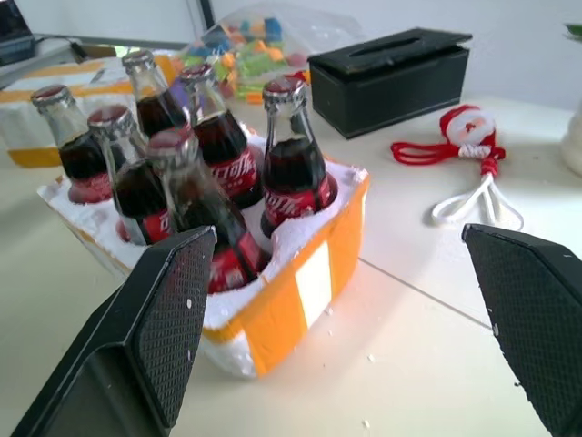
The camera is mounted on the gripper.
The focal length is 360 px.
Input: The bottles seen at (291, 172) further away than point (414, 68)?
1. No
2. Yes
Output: 1
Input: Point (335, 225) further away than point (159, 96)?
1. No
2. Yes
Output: 1
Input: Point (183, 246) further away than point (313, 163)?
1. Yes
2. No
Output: 2
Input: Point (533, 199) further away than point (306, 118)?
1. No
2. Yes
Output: 2
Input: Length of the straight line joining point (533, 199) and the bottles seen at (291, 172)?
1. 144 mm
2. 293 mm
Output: 2
